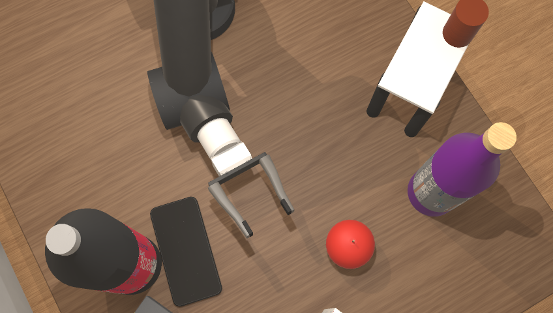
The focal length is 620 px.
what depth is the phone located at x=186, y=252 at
91.3 centimeters
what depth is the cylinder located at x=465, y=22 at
79.0 centimeters
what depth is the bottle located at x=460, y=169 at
73.2 centimeters
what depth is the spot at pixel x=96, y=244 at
65.4 centimeters
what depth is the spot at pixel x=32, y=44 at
100.4 centimeters
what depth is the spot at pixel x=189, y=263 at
90.9 centimeters
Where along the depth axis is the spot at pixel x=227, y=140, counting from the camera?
86.7 centimeters
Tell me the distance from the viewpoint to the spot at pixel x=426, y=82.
83.9 centimeters
